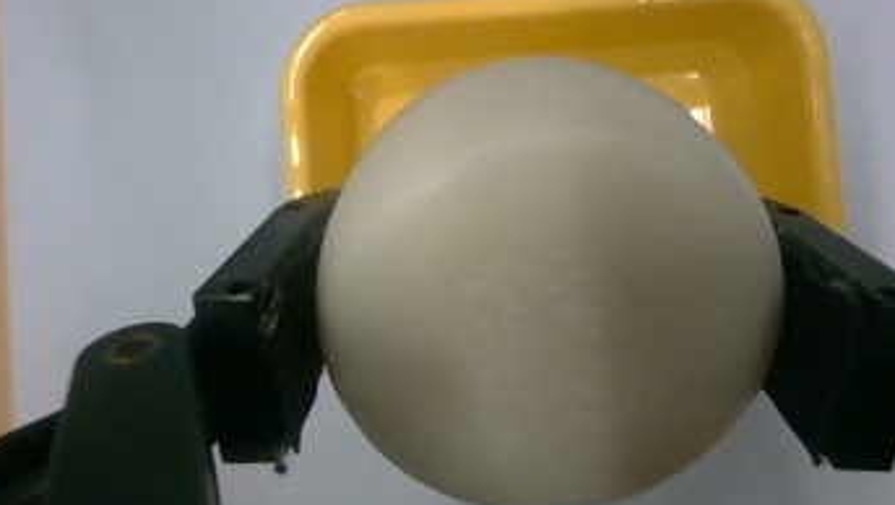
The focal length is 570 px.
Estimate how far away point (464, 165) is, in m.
0.064
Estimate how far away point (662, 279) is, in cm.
6.7
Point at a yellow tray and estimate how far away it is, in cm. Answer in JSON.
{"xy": [716, 37], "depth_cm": 14.6}
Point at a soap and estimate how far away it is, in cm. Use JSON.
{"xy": [550, 269], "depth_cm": 6.6}
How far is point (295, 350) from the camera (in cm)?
7.0
